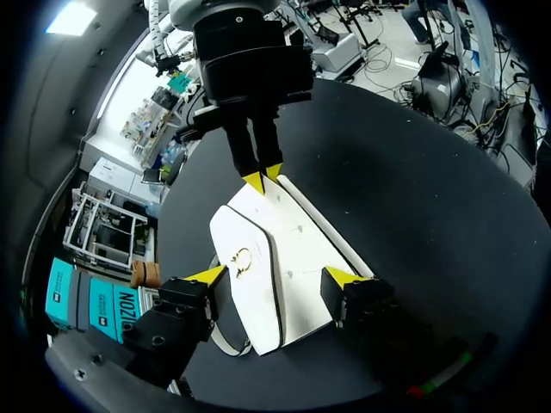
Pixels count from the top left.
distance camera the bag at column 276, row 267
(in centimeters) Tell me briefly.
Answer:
The camera is separated from the bag at column 276, row 267 by 15.9 cm.
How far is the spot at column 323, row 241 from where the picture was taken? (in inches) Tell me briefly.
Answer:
Along the camera's viewing axis, the spot at column 323, row 241 is 5.4 in out.
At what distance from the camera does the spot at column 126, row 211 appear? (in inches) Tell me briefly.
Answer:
From the lens, the spot at column 126, row 211 is about 106.4 in away.
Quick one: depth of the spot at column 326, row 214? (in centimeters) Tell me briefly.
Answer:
The camera is separated from the spot at column 326, row 214 by 19.9 cm.
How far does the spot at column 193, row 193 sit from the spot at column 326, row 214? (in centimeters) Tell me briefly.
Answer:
Straight-line distance, the spot at column 326, row 214 to the spot at column 193, row 193: 39.1 cm.
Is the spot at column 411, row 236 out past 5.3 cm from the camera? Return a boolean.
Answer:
true
